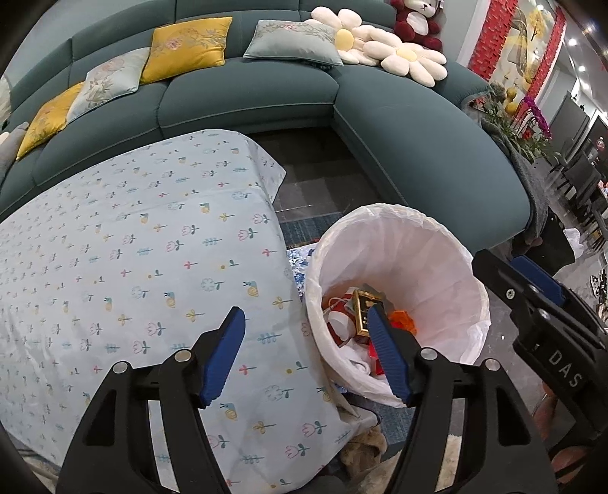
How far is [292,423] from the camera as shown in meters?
0.179

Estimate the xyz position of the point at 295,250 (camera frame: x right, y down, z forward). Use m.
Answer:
(-0.021, 0.009, 0.551)

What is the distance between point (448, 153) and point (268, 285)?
626 millimetres

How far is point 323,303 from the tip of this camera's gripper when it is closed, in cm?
29.6

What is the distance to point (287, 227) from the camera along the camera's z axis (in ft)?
2.760

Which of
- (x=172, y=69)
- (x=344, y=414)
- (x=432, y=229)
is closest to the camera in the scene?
(x=344, y=414)

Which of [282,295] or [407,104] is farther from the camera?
[407,104]

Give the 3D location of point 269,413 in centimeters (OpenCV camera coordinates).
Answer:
(-3.4, 16.0, 18.3)

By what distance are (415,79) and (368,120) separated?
675 mm

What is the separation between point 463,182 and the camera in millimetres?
497

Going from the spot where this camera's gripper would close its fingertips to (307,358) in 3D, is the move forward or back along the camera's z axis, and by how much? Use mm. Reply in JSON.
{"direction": "forward", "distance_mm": 85}

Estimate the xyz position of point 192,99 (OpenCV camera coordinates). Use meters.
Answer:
(-0.396, -0.518, 0.635)

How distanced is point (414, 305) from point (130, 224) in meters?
0.493

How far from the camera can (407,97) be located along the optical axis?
72.4cm

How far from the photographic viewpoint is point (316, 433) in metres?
0.175

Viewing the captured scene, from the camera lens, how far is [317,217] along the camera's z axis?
881 millimetres

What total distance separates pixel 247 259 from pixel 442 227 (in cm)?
27.2

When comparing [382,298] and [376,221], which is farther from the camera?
[382,298]

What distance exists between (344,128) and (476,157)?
48.1 centimetres

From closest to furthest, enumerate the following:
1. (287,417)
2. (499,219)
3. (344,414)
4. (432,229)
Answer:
(287,417) < (344,414) < (432,229) < (499,219)

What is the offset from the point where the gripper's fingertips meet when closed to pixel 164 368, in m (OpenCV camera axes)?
(-0.049, 0.008, -0.067)

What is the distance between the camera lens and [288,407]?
188 mm

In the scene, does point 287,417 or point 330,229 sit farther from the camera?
point 330,229

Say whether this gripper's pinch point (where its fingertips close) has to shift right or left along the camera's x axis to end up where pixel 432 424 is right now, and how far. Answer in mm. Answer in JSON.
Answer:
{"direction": "right", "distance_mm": 35}

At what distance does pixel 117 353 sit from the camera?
0.600 feet

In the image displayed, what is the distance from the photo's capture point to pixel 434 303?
344 millimetres

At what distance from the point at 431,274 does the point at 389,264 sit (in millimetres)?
79
